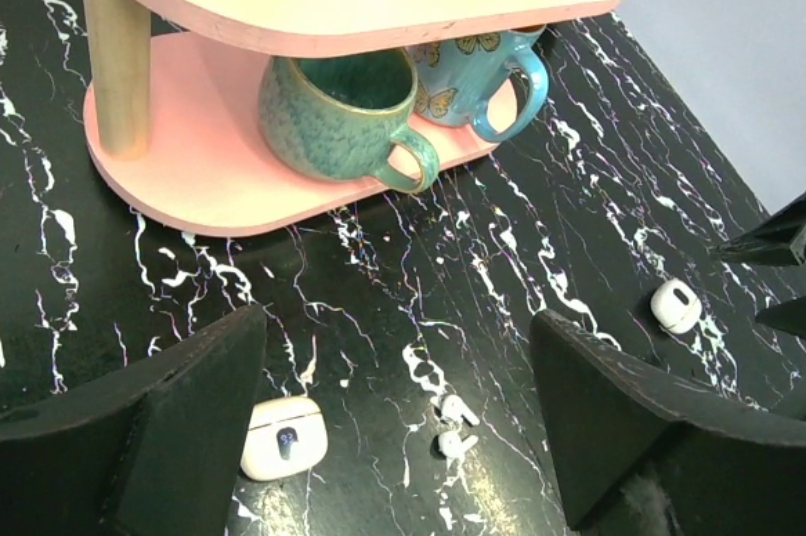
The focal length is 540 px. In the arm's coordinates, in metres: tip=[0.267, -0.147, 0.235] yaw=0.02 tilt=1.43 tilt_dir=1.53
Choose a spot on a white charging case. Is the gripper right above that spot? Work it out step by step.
White charging case: at (285, 444)
Spot straight below the gripper: (266, 452)
Error right in the picture ~ 0.010 m
Error up in the picture ~ 0.006 m
Picture right, in the arm's axes = (cos(yaw), sin(yaw)) = (cos(0.02), sin(0.02)) = (1.000, 0.020)
Picture up, in the arm's axes = (-sin(yaw), cos(yaw)) = (-0.020, 1.000)
Move = error right * picture right + error up * picture up = 0.010 * (1.000, 0.020) + 0.006 * (-0.020, 1.000) = (0.010, 0.006) m
New position = tip + move = (0.267, -0.147) + (0.010, 0.006) = (0.277, -0.141) m
Length of the move = sqrt(0.010**2 + 0.006**2) = 0.012 m
Lined up (within 0.02 m)? 0.012 < 0.02, so yes
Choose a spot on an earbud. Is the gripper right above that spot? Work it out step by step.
Earbud: at (451, 445)
Spot straight below the gripper: (266, 452)
Error right in the picture ~ 0.128 m
Error up in the picture ~ 0.019 m
Picture right, in the arm's axes = (cos(yaw), sin(yaw)) = (cos(0.02), sin(0.02)) = (1.000, 0.020)
Picture up, in the arm's axes = (-sin(yaw), cos(yaw)) = (-0.020, 1.000)
Move = error right * picture right + error up * picture up = 0.128 * (1.000, 0.020) + 0.019 * (-0.020, 1.000) = (0.128, 0.022) m
New position = tip + move = (0.267, -0.147) + (0.128, 0.022) = (0.395, -0.125) m
Length of the move = sqrt(0.128**2 + 0.022**2) = 0.130 m
Lined up (within 0.02 m)? 0.130 >= 0.02, so no
